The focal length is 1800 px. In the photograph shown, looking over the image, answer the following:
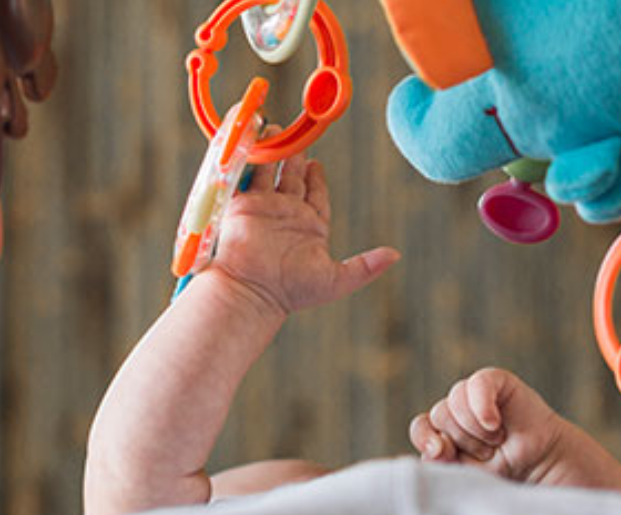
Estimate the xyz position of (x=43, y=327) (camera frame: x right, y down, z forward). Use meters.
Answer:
(-0.28, 0.07, 1.91)

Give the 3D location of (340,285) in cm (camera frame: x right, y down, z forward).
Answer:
(1, 1, 72)

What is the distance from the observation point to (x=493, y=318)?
81.0 inches

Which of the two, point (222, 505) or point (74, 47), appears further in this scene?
point (74, 47)

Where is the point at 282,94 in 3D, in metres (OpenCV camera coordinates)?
(-0.03, -0.18, 1.95)

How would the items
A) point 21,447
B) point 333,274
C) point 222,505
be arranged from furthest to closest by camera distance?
1. point 21,447
2. point 333,274
3. point 222,505

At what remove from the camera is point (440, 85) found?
1.99ft

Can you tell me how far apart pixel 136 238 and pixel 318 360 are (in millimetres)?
242

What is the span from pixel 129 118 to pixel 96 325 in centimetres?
23

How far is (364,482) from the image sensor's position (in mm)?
585

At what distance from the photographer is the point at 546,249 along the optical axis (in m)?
2.06

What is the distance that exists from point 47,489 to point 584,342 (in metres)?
0.63

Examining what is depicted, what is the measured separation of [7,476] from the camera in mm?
1904

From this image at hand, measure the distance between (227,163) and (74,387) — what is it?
4.09 feet

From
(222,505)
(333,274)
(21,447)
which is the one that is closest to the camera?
(222,505)

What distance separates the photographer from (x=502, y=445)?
715mm

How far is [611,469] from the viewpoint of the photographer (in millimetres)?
725

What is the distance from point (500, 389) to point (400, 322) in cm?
132

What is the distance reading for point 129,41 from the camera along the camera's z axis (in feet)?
6.42

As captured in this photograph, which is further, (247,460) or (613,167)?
(247,460)

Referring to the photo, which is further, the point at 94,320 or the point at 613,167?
the point at 94,320

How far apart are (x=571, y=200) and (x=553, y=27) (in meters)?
0.07

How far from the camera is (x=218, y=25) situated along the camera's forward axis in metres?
0.74
